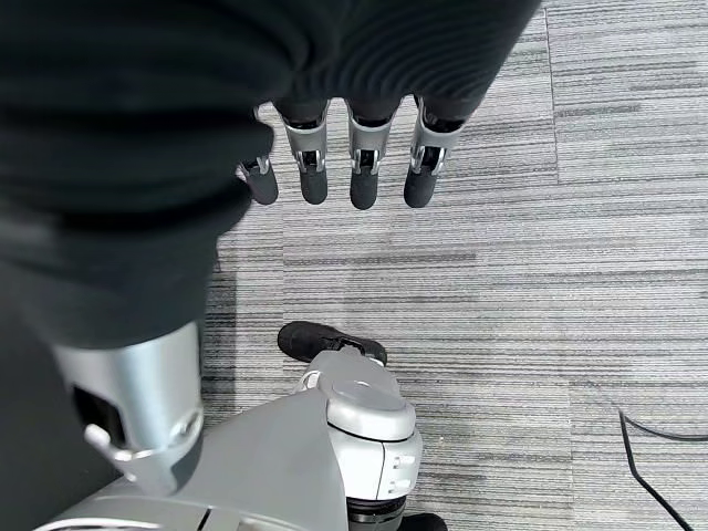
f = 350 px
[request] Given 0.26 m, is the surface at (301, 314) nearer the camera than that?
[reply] Nope.
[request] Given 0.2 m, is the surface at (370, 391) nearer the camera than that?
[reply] Nope.
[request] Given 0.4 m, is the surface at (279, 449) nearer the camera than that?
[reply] Yep.
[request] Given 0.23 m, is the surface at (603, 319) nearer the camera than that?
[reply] Nope.
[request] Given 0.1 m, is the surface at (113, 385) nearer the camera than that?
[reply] Yep.
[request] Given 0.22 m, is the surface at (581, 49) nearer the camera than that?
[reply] Nope.
